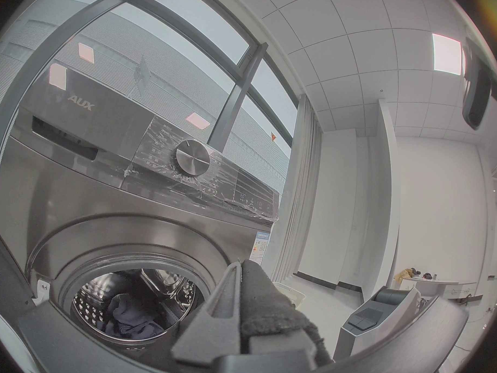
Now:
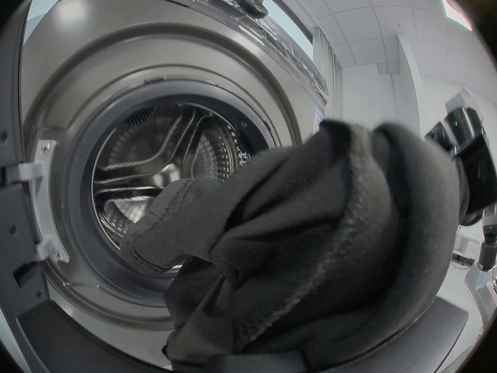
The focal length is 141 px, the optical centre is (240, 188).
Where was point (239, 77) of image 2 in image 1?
[171, 242]
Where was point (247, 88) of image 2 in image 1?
[179, 248]
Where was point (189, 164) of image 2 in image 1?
hidden
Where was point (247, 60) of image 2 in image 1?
[179, 225]
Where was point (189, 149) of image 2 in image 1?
hidden
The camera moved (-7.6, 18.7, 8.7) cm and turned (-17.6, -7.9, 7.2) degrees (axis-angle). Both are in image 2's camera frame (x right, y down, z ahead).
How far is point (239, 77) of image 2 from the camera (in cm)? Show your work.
Same point in image 1: (171, 242)
Lens distortion: too large to triangulate
Depth ≈ 16.7 cm
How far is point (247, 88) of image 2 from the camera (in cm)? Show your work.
Same point in image 1: (179, 248)
Lens distortion: too large to triangulate
Depth ≈ 18.0 cm
